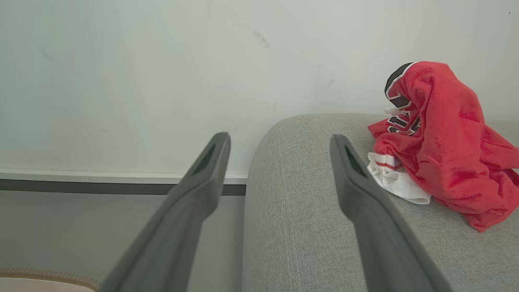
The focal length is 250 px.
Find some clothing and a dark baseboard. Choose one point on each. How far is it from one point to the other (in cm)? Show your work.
Clothing: pixel (458, 159), depth ≈ 22.0 cm
Dark baseboard: pixel (127, 188), depth ≈ 66.1 cm
Offset across the image ≈ 57.9 cm
Depth offset = 66.1 − 22.0 = 44.1 cm
Straight-line distance = √(offset across the image² + depth offset²) = √(57.9² + 44.1²) = 72.8 cm
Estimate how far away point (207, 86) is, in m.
0.551
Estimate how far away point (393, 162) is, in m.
0.280
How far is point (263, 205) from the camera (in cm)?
32.1
